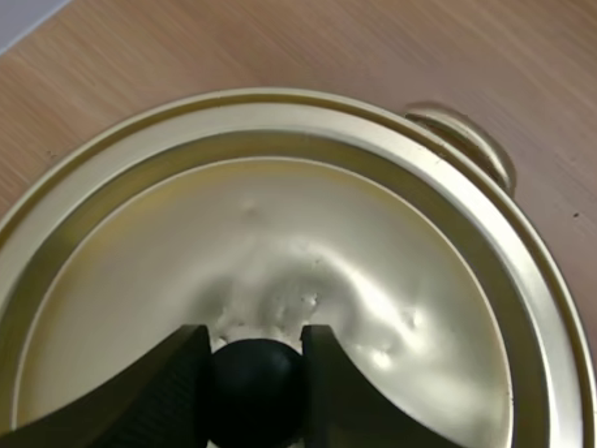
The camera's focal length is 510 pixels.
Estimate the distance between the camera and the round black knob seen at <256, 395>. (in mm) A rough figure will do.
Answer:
about 113 mm
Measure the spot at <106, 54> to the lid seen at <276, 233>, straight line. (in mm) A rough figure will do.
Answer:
about 171 mm
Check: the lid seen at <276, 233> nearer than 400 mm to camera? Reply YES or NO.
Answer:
YES
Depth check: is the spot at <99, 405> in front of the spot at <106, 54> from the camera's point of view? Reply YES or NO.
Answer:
YES
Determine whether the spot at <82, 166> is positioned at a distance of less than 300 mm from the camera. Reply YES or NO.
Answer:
YES
